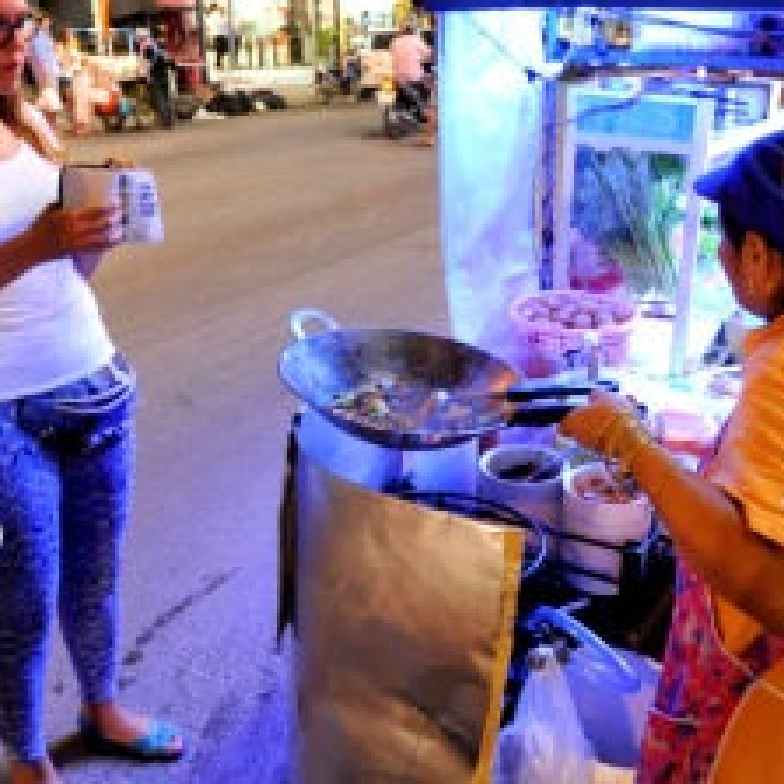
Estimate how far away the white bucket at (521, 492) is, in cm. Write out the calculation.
Opposite edges: (477, 486), (563, 486)
True size ≈ 24.0 cm
Size in pixels = 563 - 477 = 86 px
Focal length ≈ 880 px
Distance from the camera = focal length * true size / size in pixels = 880 * 24.0 / 86 = 245.6 cm
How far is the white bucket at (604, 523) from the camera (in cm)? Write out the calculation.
Opposite edges: (602, 460), (602, 596)
True size ≈ 36.5 cm
Size in pixels = 596 - 460 = 136 px
Distance from the camera = focal length * true size / size in pixels = 880 * 36.5 / 136 = 236.2 cm
